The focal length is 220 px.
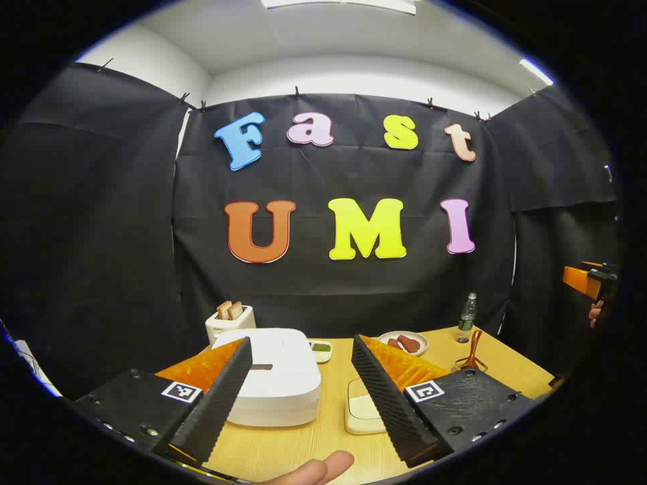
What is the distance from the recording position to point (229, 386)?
0.259 ft

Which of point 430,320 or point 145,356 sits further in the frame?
point 430,320

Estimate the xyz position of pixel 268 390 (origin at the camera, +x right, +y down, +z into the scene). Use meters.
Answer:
(-0.082, 0.266, 0.255)

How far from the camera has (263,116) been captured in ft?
2.945

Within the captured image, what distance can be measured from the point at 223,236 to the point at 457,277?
1.123 meters

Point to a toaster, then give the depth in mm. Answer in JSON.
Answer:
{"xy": [230, 320], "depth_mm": 578}

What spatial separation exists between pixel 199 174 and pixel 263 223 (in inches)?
17.28

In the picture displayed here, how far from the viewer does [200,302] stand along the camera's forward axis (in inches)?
32.79

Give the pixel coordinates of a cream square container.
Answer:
[360,409]

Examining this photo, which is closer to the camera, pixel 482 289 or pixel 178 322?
pixel 178 322

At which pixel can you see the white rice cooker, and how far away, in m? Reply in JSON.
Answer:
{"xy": [277, 384], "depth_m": 0.271}

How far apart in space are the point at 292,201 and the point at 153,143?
0.757 metres

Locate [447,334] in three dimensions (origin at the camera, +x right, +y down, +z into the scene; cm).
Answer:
(52.7, 42.9, 71.1)

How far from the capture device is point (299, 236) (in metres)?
0.897

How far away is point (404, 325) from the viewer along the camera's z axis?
0.889m

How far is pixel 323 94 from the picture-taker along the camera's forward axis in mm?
913

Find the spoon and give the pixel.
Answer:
(471,356)

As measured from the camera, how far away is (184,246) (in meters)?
0.824

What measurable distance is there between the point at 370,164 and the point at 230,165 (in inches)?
25.72

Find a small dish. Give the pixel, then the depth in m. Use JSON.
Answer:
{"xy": [321, 348], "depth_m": 0.679}

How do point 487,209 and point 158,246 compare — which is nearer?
point 158,246

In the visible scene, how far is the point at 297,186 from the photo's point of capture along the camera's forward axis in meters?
0.911
